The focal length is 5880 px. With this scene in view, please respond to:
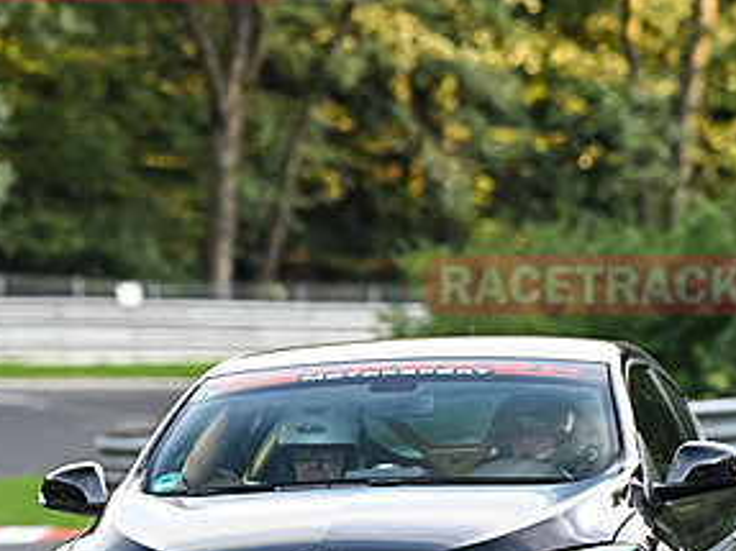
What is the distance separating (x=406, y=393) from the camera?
66.0 feet

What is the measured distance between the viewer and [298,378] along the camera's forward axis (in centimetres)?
2061

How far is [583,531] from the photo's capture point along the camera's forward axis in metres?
17.9

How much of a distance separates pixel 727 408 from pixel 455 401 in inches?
1201

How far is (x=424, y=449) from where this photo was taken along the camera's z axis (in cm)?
1973

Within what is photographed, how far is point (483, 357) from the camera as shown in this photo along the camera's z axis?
67.8 ft

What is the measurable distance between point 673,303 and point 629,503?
49.1 meters

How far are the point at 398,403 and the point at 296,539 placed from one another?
2456 millimetres

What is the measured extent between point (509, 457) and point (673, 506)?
1.90 ft

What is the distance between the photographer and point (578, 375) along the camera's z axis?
20.4 metres

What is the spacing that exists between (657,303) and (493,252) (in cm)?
483

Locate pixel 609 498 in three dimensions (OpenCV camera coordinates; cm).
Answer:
(76, 70, 1850)

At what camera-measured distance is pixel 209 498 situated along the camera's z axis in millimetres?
19221

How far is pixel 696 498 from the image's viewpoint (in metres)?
20.2

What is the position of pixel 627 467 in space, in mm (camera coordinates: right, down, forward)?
(843, 627, 19180)

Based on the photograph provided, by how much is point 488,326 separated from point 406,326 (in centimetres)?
254

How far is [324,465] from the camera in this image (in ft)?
64.7

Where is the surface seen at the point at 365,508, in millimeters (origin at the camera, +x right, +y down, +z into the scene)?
(-8, 725, 18255)
